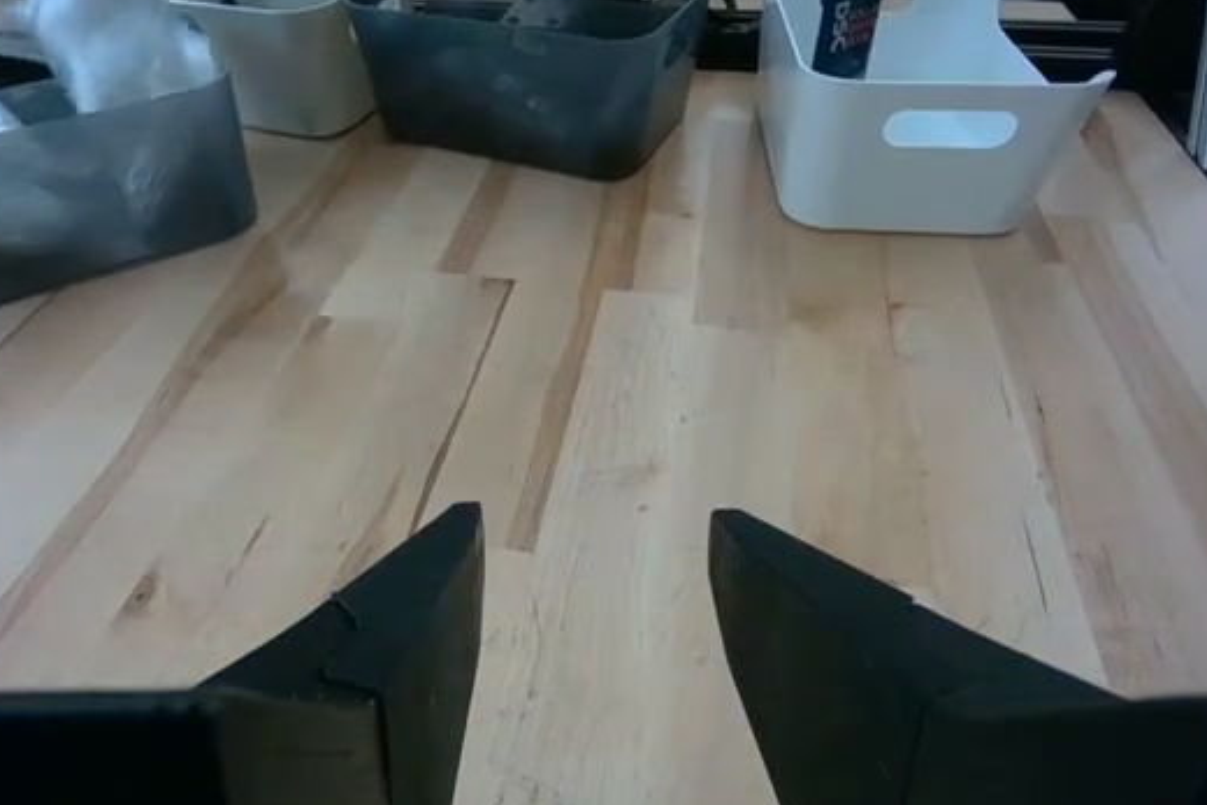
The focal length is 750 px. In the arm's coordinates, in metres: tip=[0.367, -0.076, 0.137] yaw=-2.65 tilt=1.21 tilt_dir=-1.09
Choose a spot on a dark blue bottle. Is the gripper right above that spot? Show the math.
Dark blue bottle: pixel (850, 31)
Spot straight below the gripper: below the image
Offset right in the image ≈ 0.157 m
Offset up in the image ≈ 0.352 m
Image right, in the arm's axes = (cos(yaw), sin(yaw)) = (cos(-2.65), sin(-2.65)) = (-0.882, -0.472)
Image up, in the arm's axes = (-sin(yaw), cos(yaw)) = (0.472, -0.882)
Move = offset right × image right + offset up × image up = 0.157 × (-0.882, -0.472) + 0.352 × (0.472, -0.882) = (0.028, -0.385) m
Goal = tip + move = (0.367, -0.076) + (0.028, -0.385) = (0.395, -0.461) m
Distance to move = √(0.028² + (-0.385)²) = 0.386 m
Lined up (within 0.02 m)? 0.386 ≥ 0.02, so no
